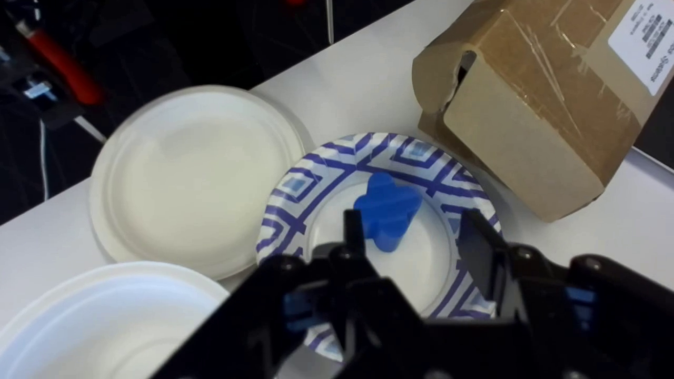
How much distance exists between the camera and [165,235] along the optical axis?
0.887 ft

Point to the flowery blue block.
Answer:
(387, 210)

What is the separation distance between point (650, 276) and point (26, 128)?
4.796ft

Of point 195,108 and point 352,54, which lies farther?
point 352,54

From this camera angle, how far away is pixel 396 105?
0.319m

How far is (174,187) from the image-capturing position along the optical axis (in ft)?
0.934

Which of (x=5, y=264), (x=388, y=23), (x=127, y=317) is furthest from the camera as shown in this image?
(x=388, y=23)

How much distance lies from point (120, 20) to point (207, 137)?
1305 millimetres

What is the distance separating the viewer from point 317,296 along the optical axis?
0.117 metres

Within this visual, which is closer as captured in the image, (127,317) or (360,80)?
(127,317)

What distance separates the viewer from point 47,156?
3.620 ft

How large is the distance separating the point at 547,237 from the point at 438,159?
0.357ft

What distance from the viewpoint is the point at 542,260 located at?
4.78 inches

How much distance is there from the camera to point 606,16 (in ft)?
0.850

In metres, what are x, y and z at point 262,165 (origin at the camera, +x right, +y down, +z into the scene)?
(-0.059, -0.019, 0.292)

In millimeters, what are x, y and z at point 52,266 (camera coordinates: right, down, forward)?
(-201, 53, 270)

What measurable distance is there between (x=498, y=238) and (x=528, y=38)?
0.157 metres

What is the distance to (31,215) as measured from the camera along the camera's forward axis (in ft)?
0.921
